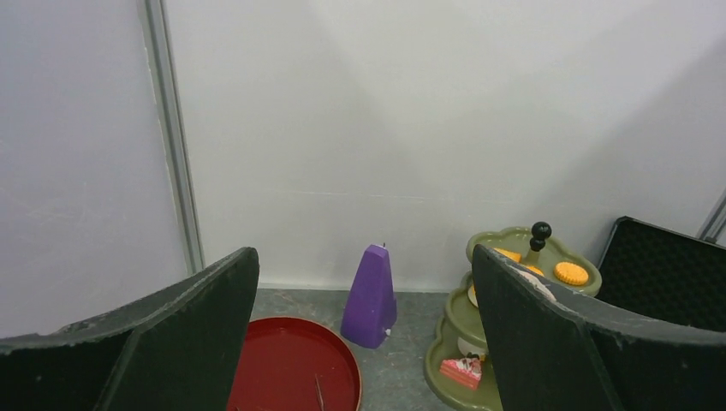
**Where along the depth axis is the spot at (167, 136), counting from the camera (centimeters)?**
~67.5 cm

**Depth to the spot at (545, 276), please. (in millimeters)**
~571 mm

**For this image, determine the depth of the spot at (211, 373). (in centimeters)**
~10.3 cm

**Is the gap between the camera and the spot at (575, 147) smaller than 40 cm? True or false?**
false

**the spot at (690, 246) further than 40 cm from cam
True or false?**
true

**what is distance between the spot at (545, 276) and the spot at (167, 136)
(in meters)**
~0.694 m

